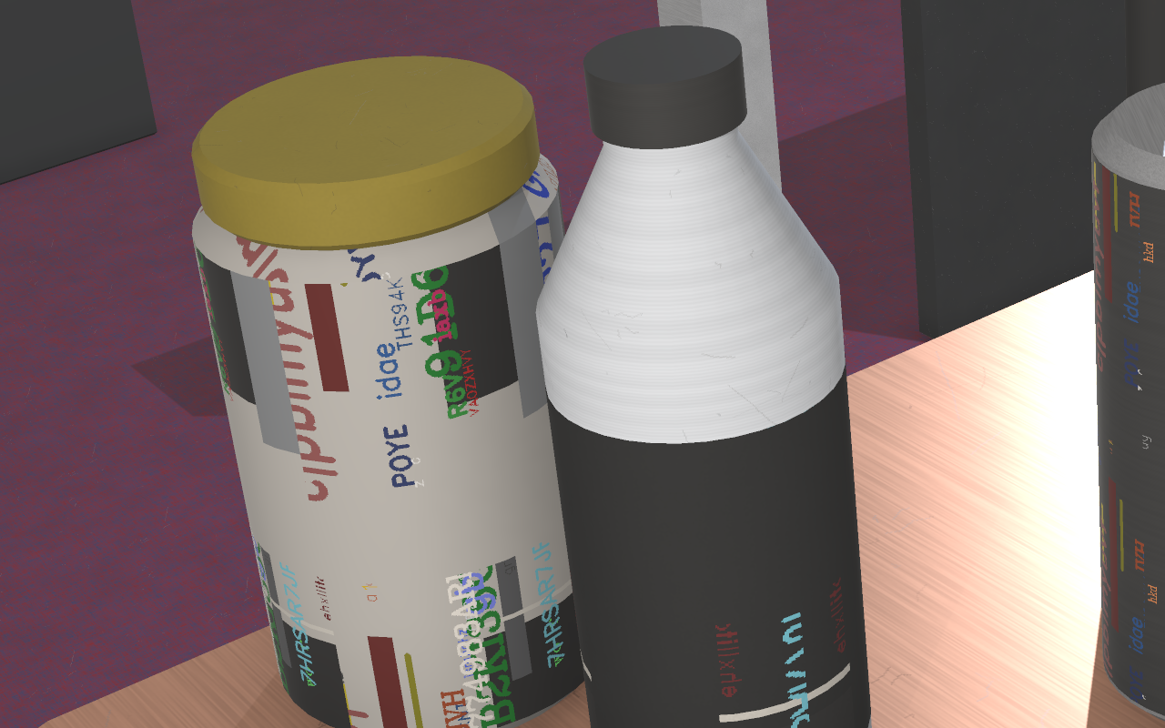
Next, the distance between the jar at (393, 387) and the bottle at (700, 413). Measure in millimetres. Use a full sentence. The estimated distance from the bottle at (700, 413) to the jar at (393, 387) is 77 mm.
camera to the jar at (393, 387) longer than camera to the surface at (379, 15)? nope
Guess how far the bottle at (700, 413) is from the lens. Measure in millimetres. Use a full sentence. By my estimate, the bottle at (700, 413) is 489 mm from the camera.
Depth of the surface at (13, 455) from the viewer? Measure in millimetres. Use a full sentence. The z-distance from the camera to the surface at (13, 455) is 2761 mm.
Please compare the surface at (268, 402) and the surface at (92, 242) and say which is nearer to the camera. Use a full sentence. Out of the surface at (268, 402) and the surface at (92, 242), closest to the camera is the surface at (268, 402).
What depth does the camera see the surface at (736, 216) at? Measure in millimetres. Use a full sentence. The distance from the camera to the surface at (736, 216) is 487 mm.
